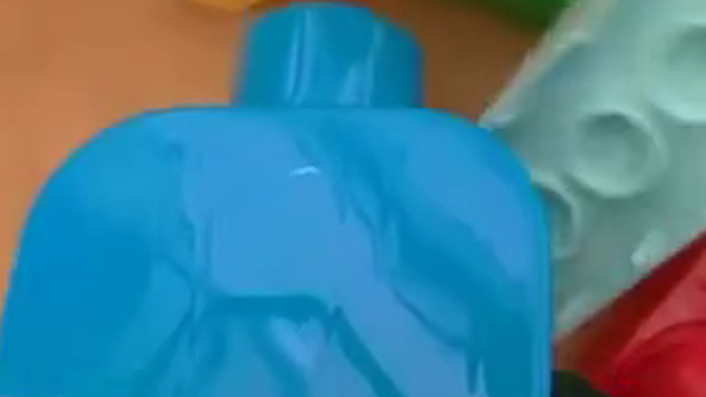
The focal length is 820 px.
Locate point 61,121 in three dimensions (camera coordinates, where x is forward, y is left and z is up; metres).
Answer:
(0.149, 0.050, 0.013)

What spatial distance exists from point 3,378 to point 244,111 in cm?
4.0

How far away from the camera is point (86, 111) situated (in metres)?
0.149

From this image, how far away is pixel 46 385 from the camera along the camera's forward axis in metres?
0.092

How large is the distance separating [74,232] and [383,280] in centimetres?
3.7

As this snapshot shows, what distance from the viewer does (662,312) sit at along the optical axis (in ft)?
0.360

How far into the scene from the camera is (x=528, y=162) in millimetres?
110

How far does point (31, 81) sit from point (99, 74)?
0.039ft

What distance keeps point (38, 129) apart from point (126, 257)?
0.064 meters

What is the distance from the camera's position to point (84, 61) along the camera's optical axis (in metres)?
0.150

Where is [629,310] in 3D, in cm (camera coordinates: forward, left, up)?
(11.8, -4.2, -1.7)

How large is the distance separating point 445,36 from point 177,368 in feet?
0.255

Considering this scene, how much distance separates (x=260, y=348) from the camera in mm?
89

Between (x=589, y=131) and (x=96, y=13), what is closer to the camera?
(x=589, y=131)

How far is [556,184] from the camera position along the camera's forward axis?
10.8cm

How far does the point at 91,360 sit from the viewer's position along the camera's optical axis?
0.092 metres

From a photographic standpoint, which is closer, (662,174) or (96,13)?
(662,174)

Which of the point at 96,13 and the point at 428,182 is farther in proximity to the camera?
the point at 96,13

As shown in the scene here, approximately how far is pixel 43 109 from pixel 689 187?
0.109m

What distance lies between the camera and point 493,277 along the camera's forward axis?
8.7 cm

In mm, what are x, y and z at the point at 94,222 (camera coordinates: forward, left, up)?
(97, 29, -3)
